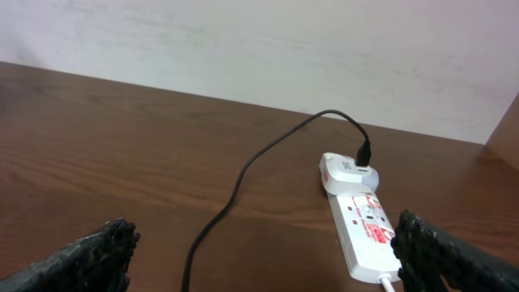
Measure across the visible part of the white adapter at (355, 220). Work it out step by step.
Physical size ≈ 6.4 cm
Opposite edges: (335, 226), (384, 212)
Size in pixels = √((384 - 335)² + (226 - 212)²) = 51 px
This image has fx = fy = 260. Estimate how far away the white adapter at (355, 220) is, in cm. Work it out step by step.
Distance = focal length · physical size / size in pixels = 260 · 6.4 / 51 = 32.6 cm
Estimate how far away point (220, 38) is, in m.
0.549
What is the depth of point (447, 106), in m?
0.603
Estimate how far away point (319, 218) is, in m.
0.335
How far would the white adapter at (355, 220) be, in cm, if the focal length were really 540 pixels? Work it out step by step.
Distance = focal length · physical size / size in pixels = 540 · 6.4 / 51 = 67.8 cm
